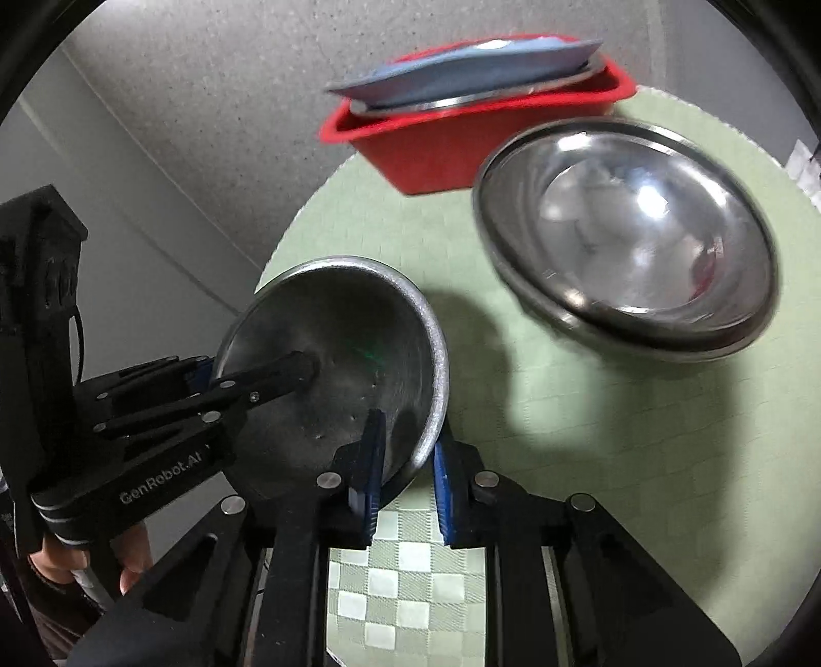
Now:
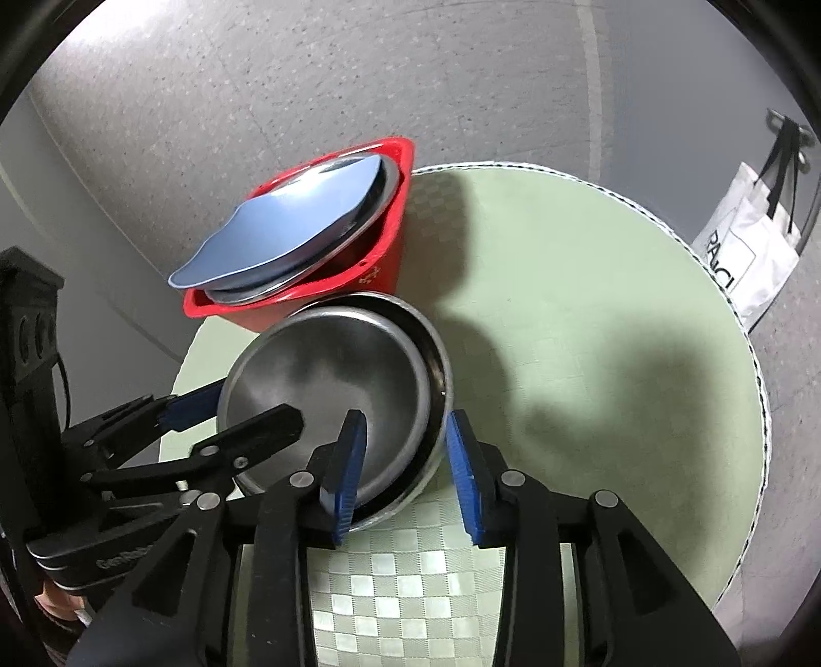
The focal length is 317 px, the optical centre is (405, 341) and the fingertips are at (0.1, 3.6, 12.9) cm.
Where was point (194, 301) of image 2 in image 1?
[336, 126]
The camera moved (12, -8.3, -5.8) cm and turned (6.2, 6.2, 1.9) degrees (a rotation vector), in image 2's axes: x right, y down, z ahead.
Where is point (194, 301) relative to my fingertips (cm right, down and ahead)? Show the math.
Same point in image 1: (336, 126)
Lens distortion: too large to triangulate
Estimated depth ≈ 24.3 cm
Right of the camera ≈ -19.5 cm
Down from the camera ≈ -3.6 cm
Offset = (right, down, depth) − fingertips = (-19.5, -3.6, 24.3) − (0.1, 3.6, 12.9) = (-19.6, -7.2, 11.4) cm
Between the fingers? no
